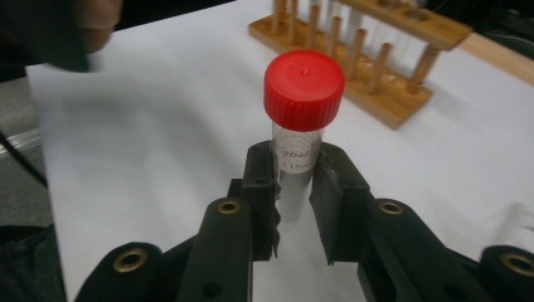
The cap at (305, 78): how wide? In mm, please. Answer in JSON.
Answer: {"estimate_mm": 17}
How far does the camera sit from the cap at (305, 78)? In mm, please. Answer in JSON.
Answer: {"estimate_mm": 61}
